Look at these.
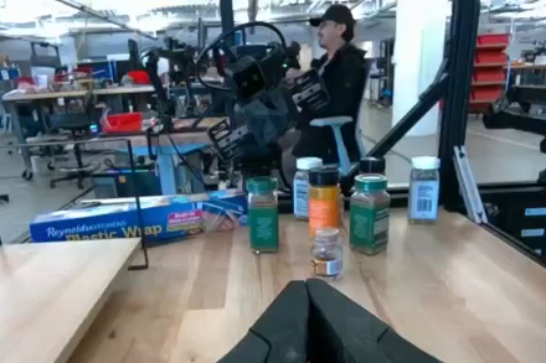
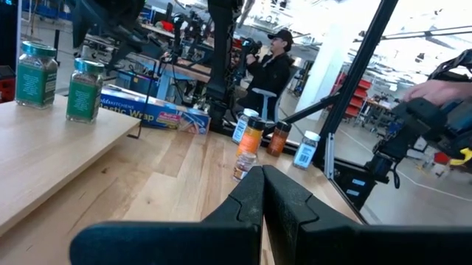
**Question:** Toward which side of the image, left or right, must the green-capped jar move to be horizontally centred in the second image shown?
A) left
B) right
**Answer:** B

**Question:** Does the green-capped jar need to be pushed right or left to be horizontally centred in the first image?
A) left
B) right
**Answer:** A

